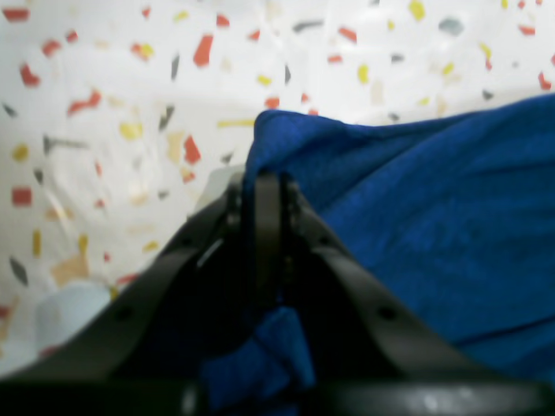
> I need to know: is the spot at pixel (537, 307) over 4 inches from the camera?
yes
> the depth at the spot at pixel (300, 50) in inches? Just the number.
7.3
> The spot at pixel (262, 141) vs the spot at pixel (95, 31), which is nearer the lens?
spot at pixel (262, 141)
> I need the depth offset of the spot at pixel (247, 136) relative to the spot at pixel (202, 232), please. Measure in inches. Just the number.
3.4
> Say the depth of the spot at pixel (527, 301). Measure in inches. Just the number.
6.5
